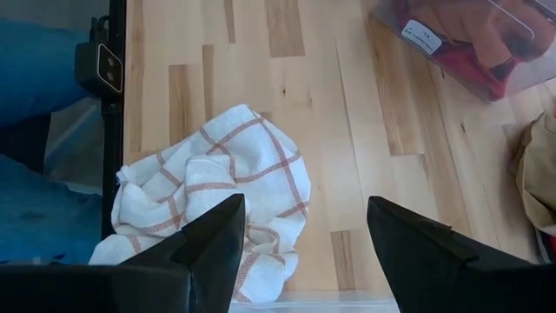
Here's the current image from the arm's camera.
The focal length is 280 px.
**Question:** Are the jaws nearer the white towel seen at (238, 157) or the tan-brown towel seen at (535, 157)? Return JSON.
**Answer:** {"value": "white towel"}

